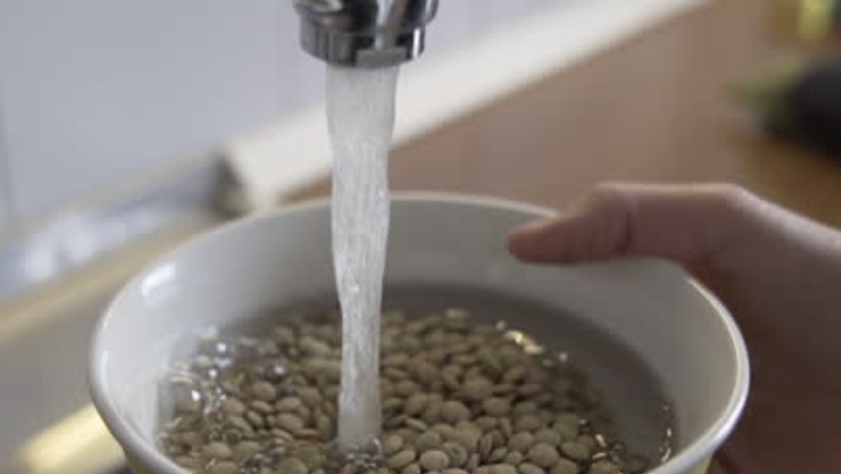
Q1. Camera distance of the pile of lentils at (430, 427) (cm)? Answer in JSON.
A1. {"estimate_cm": 48.8}

